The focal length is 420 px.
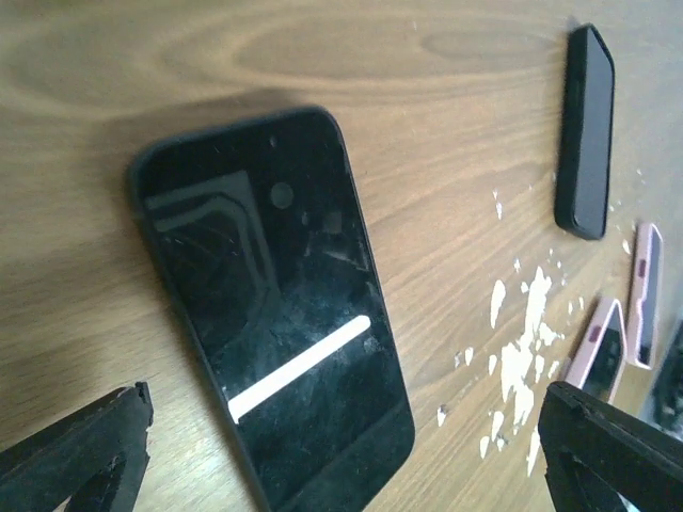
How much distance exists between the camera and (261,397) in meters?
0.126

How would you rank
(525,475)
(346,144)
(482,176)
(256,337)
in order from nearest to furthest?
(256,337), (346,144), (482,176), (525,475)

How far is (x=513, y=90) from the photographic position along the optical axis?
0.245 metres

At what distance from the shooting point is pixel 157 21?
0.109m

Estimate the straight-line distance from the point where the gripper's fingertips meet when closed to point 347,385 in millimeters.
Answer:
56

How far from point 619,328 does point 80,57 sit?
425 millimetres

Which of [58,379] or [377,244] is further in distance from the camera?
[377,244]

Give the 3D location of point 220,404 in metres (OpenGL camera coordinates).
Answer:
(-0.035, -0.042, -0.122)

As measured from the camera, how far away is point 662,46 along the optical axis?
49.5cm

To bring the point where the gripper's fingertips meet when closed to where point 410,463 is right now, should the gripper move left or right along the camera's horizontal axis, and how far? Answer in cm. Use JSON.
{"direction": "right", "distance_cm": 3.1}

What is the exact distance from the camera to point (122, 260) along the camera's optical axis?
10.5 cm

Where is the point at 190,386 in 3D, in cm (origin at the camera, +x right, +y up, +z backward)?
(-4.2, -3.6, -11.8)

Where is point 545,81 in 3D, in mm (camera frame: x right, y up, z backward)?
(137, 119, -275)

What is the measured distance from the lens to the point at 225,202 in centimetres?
11.5

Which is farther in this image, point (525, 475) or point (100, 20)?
point (525, 475)

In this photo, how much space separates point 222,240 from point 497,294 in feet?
0.581

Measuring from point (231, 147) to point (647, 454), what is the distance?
0.363ft

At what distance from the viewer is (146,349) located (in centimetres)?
11.0

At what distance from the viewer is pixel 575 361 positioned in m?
0.320

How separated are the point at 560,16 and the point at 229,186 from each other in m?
0.295

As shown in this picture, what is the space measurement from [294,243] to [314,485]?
83mm

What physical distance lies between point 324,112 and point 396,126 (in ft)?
0.159

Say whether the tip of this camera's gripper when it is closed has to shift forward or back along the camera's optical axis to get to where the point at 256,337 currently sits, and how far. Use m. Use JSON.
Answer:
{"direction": "forward", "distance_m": 0.029}

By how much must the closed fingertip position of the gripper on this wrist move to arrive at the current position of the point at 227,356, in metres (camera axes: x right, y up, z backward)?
(-0.032, 0.007, -0.023)

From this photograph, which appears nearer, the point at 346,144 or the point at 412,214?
the point at 346,144

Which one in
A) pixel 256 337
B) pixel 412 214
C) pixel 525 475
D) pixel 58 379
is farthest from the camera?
pixel 525 475

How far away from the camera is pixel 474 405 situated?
0.228 m
